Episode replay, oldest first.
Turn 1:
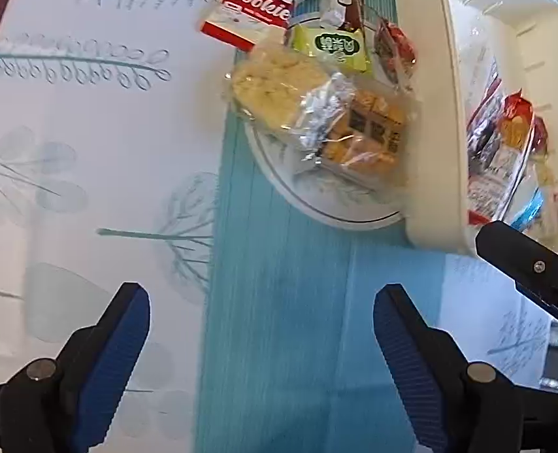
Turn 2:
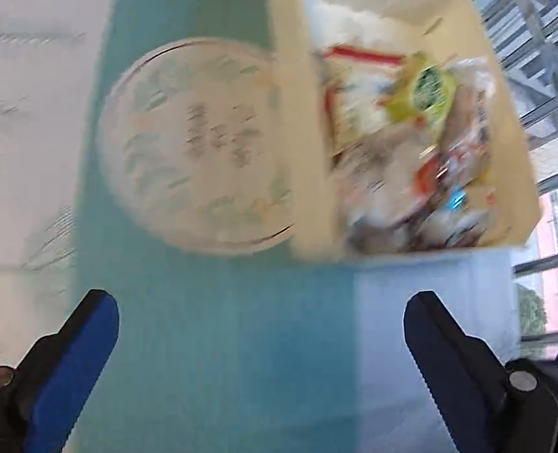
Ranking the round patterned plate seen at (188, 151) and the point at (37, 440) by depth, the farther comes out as the round patterned plate seen at (188, 151).
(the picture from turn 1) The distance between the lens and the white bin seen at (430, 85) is 0.32 metres.
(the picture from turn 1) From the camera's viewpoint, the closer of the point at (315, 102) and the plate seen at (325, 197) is the point at (315, 102).
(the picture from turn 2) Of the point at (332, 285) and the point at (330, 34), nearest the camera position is the point at (332, 285).
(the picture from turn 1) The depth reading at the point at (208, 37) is 0.31 metres.
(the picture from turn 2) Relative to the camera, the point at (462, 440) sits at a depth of 0.08 metres.
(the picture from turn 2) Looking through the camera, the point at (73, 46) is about 0.31 metres away.
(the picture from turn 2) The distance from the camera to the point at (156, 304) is 0.29 metres.
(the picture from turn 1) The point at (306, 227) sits 0.34 metres from the camera.
